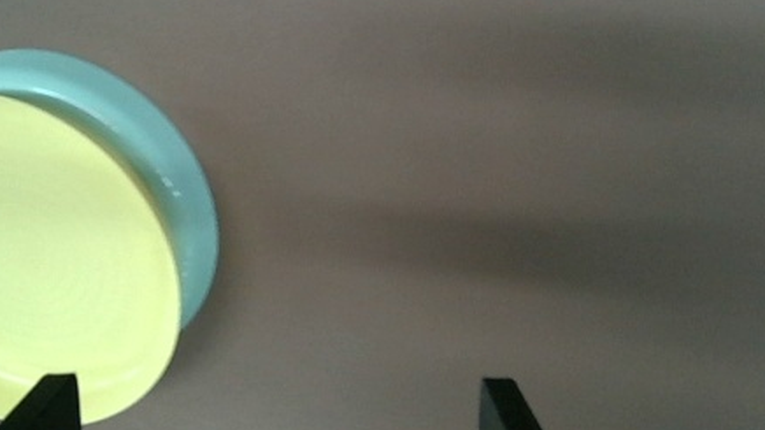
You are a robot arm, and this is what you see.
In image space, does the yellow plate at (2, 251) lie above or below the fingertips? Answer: above
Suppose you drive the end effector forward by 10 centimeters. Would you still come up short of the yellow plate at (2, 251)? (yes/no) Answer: yes
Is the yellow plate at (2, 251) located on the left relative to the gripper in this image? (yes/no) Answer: yes
